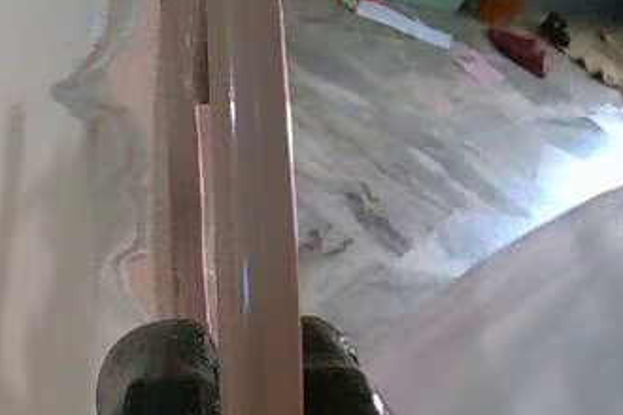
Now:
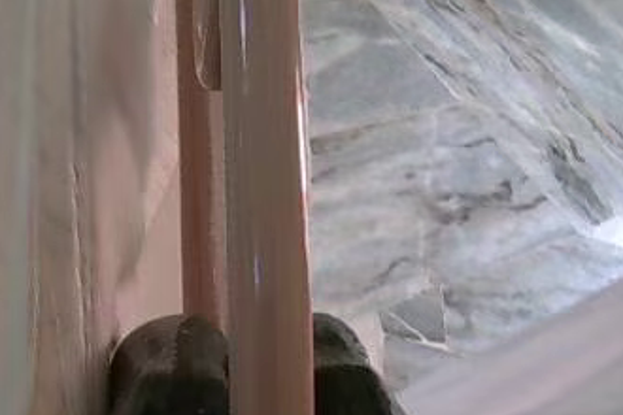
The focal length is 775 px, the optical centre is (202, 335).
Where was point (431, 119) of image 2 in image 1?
hidden
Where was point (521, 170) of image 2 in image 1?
[325, 218]
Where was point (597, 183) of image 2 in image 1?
[394, 219]
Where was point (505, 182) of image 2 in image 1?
[312, 231]
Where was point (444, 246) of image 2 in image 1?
hidden
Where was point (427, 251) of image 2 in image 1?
hidden
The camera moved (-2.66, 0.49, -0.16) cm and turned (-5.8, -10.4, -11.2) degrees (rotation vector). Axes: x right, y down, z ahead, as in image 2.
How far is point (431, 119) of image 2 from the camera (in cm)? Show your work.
Same point in image 1: hidden, so can't triangulate
Depth ≈ 128.7 cm
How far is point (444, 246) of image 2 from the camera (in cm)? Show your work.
Same point in image 1: hidden, so can't triangulate
Depth ≈ 114.1 cm
